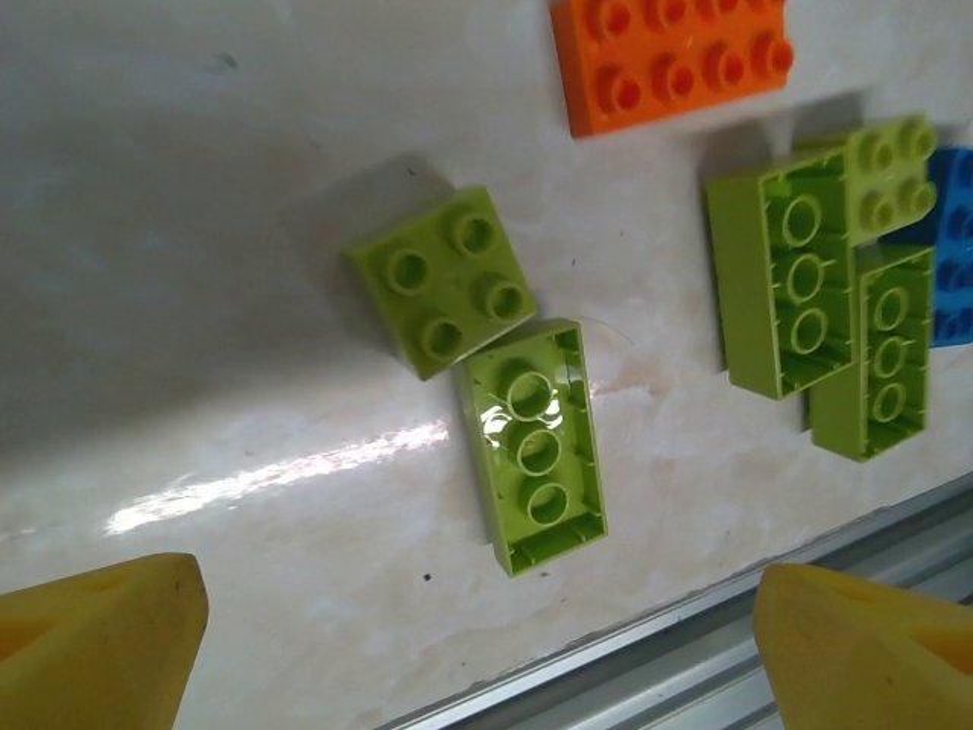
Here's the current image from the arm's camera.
Robot self-check: advance 20 cm in gripper direction; still short of the green square lego seen at x=876, y=160? (Y/N)

N

How should the TCP move, along its own three axes, to reach the orange lego seen at x=640, y=60? Give it in centimeters. Just the number. Positive means right and down and forward.

(+4, -8, +9)

the move, not forward, that aims the claw at the green square lego seen at x=876, y=160? Give it in centimeters. Just the number. Count right and down as positive.

(+11, -5)

From the tips of the fingers, how far is it to the green brick seen at x=867, y=409? Give it in centimeters. Just the number.

16

